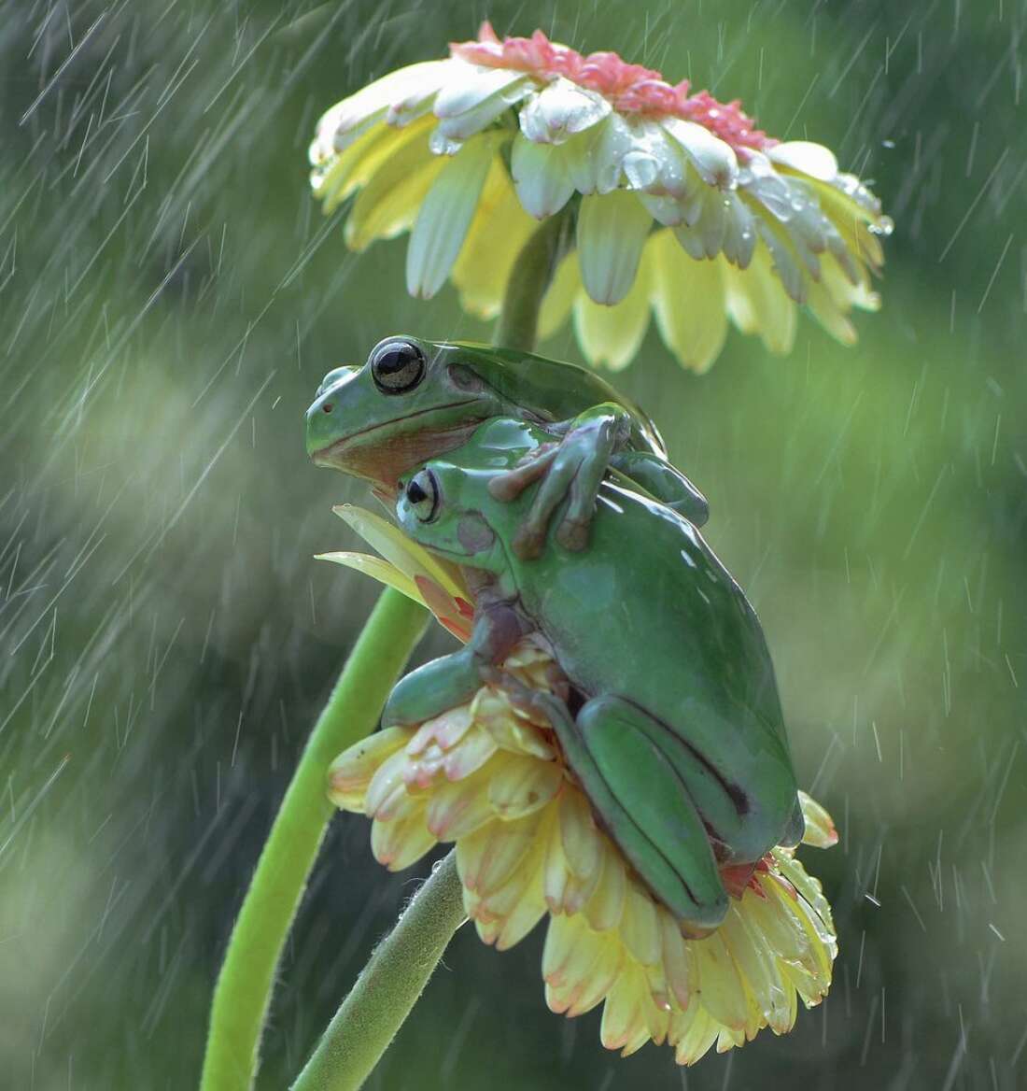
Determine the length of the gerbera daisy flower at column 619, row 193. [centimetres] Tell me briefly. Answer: Somewhere around 8.5 cm.
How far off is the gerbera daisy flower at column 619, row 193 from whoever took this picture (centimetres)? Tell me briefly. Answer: 34.2 cm or so.
